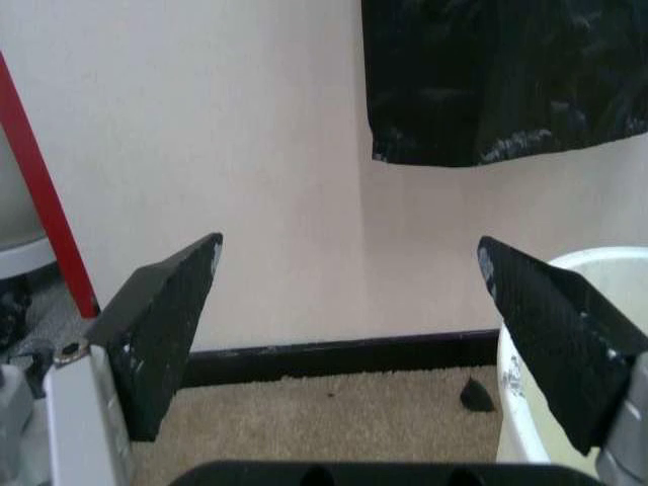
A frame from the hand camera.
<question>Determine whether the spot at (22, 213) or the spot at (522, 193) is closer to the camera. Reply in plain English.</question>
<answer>Looking at the spot at (22, 213) and the spot at (522, 193), the camera sits closer to the spot at (522, 193).</answer>
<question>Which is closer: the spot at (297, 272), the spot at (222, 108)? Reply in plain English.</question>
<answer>Between the spot at (297, 272) and the spot at (222, 108), the one that comes first in depth is the spot at (222, 108).</answer>
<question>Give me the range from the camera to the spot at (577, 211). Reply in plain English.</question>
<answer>Measured from the camera, the spot at (577, 211) is 43.4 cm away.</answer>
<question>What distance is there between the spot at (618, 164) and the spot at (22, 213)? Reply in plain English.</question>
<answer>The segment joining the spot at (618, 164) and the spot at (22, 213) has a length of 102.0 cm.</answer>
